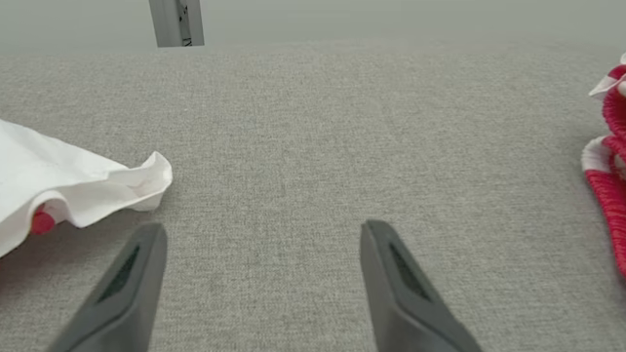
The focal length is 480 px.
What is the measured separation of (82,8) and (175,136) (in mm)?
475

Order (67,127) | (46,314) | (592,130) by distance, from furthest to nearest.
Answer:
1. (592,130)
2. (67,127)
3. (46,314)

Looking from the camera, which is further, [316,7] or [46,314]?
[316,7]

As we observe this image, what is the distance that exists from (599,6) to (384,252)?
760mm

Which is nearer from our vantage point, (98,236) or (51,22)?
(98,236)

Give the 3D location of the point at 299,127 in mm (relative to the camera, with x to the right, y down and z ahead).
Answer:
(-8, -27, 267)

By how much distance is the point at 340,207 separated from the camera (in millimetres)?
214

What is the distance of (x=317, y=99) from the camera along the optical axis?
0.970 feet

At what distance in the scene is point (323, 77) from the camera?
32.7 cm

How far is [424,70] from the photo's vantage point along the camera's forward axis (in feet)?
1.135

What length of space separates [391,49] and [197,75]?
154mm

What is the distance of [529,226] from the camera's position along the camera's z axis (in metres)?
0.215

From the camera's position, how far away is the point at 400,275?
0.300 feet

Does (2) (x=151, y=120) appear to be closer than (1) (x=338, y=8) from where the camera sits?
Yes

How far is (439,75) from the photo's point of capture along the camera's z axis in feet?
1.105

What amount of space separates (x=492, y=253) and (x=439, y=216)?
2.6cm

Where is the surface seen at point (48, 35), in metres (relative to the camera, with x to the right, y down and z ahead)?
(-0.361, -0.193, 0.627)

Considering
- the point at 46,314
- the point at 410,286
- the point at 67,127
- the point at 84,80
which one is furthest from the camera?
the point at 84,80

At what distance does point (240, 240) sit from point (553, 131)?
0.625ft

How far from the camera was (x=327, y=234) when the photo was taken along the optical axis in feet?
0.656

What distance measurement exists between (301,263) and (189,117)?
12.7cm

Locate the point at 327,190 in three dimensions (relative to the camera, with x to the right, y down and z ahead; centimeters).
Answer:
(0.6, 0.7, 22.3)

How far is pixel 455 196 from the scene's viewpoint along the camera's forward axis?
226 mm
